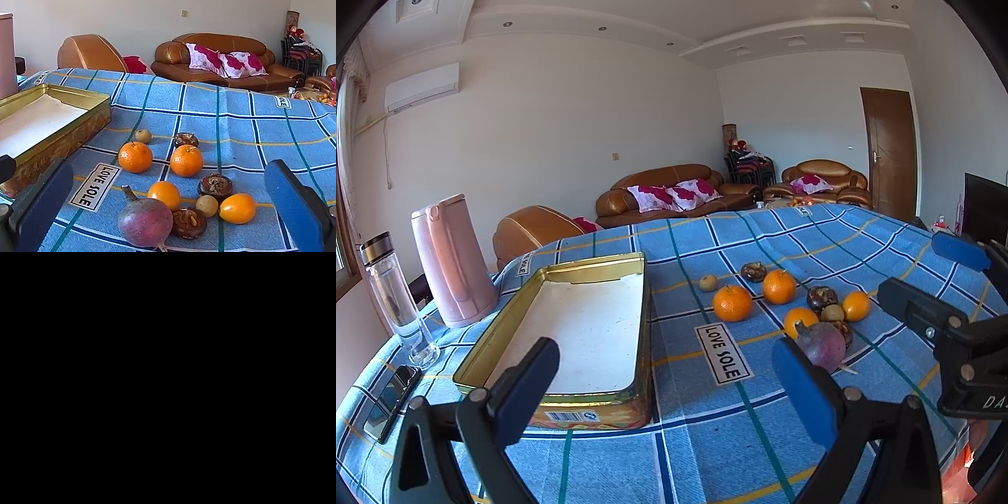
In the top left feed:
Of the big orange at pixel [135, 156] and the purple radish-like bulb at pixel [146, 221], the one sitting further away is the big orange.
To grasp the big orange at pixel [135, 156], the gripper must open about 4.9 cm.
